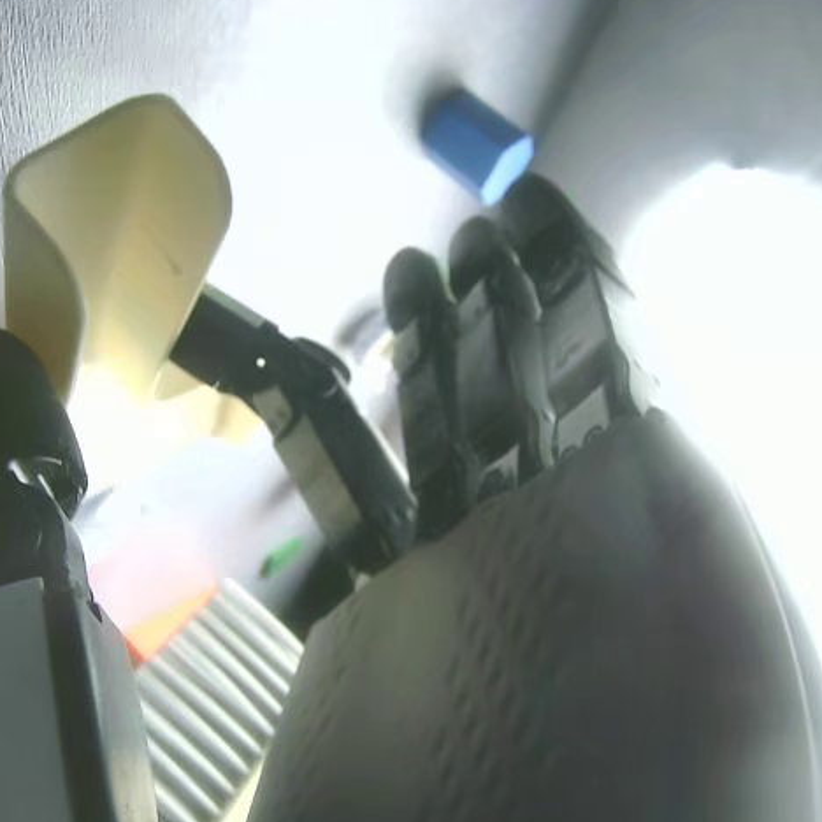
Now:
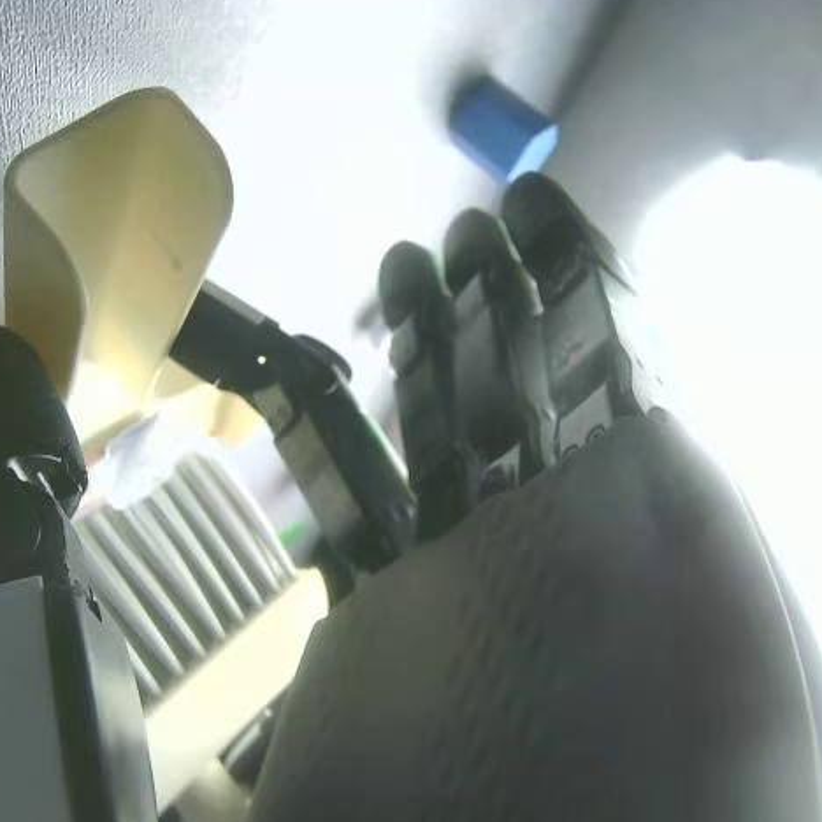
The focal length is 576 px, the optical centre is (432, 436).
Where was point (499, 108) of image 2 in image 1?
[471, 121]
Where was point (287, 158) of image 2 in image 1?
[240, 179]
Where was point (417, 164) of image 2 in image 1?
[389, 179]
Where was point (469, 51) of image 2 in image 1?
[439, 62]
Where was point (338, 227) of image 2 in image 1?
[306, 246]
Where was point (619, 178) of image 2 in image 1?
[605, 188]
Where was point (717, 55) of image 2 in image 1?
[702, 60]
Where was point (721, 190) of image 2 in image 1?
[710, 198]
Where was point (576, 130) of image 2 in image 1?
[560, 140]
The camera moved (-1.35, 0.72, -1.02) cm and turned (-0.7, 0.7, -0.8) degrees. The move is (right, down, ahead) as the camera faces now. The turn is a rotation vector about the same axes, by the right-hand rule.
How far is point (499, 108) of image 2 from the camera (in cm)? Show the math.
In image 1: (471, 121)
Lens distortion: small
Corrected for the turn = (471, 121) rotated by (0.7, -0.7, 0.8) degrees = (469, 113)
Disparity in x = 469 − 499 = -30 px
Pixels from centre = 469 − 432 = 37 px
Depth = (focal length × move right − pixels from centre × move ahead) / disparity = (576 × (-1.35) − 37 × (-1.02)) / (-30) = (-777.6 − (-37.74)) / (-30) = -739.86 / (-30) = 24.7 cm
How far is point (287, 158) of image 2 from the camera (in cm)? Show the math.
In image 1: (240, 179)
Lens distortion: small
Corrected for the turn = (240, 179) rotated by (0.7, -0.7, 0.8) degrees = (235, 167)
Disparity in x = 235 − 287 = -52 px
Pixels from centre = 235 − 432 = -197 px
Depth = (focal length × move right − pixels from centre × move ahead) / disparity = (576 × (-1.35) − (-197) × (-1.02)) / (-52) = (-777.6 − 200.94) / (-52) = -978.54 / (-52) = 18.8 cm
